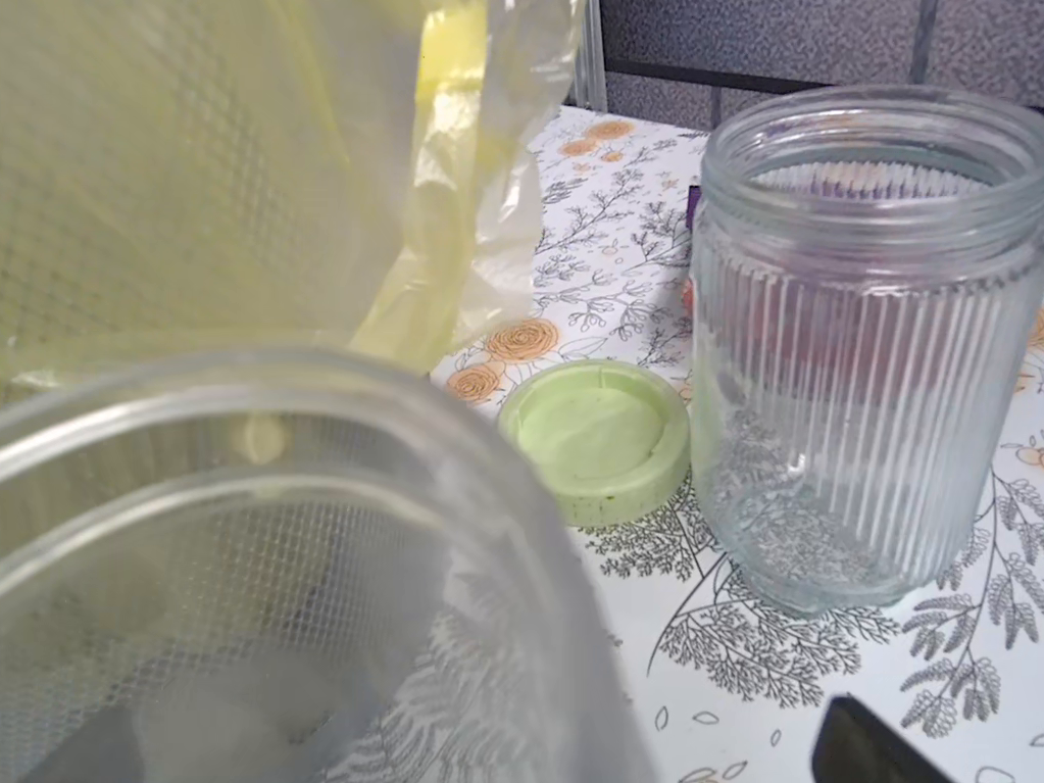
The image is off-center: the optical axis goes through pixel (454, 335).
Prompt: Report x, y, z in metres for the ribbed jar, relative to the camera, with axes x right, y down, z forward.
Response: (0.092, 0.006, 0.159)

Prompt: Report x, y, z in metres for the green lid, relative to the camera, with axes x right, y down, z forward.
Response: (0.053, 0.043, 0.280)

